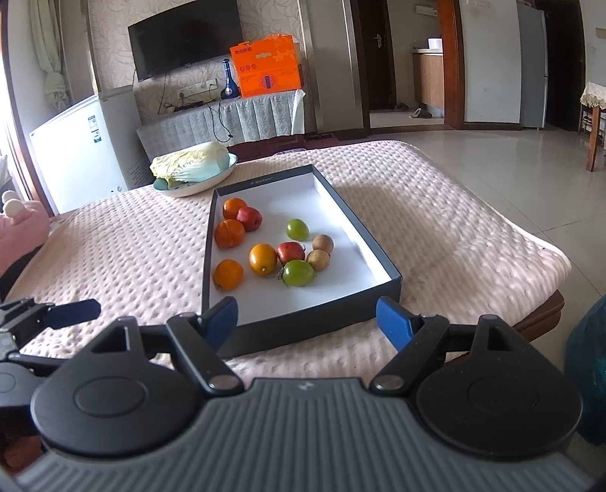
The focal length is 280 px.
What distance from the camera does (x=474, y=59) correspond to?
1.912m

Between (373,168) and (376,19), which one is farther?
(376,19)

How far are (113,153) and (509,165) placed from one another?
9.331 feet

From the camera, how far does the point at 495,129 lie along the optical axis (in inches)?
91.51

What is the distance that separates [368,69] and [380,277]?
350.4 centimetres

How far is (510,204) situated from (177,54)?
2.528m

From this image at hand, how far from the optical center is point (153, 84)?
186.5 centimetres

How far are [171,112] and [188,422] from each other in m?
2.484

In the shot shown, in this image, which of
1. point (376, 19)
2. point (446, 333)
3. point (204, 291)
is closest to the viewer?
point (446, 333)

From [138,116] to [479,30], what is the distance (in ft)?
10.314

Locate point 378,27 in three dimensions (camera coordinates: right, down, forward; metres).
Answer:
(0.877, -2.530, 2.721)

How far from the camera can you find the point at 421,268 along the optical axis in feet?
0.959

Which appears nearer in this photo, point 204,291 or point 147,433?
point 147,433

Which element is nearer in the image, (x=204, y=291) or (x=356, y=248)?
(x=204, y=291)

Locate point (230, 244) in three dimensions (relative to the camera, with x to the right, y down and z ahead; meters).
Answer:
(-0.102, 0.016, 0.365)

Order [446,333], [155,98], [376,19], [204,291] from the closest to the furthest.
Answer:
[446,333], [204,291], [155,98], [376,19]

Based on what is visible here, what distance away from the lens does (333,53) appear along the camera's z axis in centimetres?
188.0

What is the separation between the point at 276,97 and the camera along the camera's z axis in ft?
5.507

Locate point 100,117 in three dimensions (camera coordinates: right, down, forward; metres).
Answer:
(-1.382, -0.766, 1.387)

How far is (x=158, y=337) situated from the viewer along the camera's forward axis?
7.9 cm

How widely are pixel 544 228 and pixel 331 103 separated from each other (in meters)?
1.785

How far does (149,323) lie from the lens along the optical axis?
0.273 metres

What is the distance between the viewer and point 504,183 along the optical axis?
1467mm
